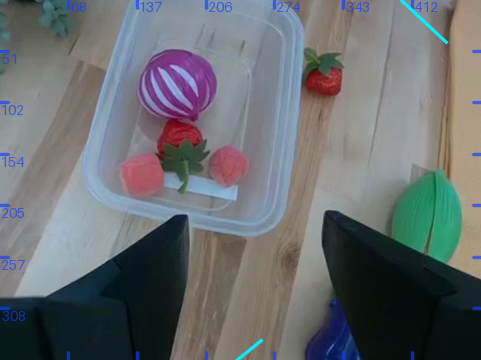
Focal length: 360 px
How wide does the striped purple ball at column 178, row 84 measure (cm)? 5.0 centimetres.
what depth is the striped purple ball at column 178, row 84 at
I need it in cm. 22.2 centimetres.
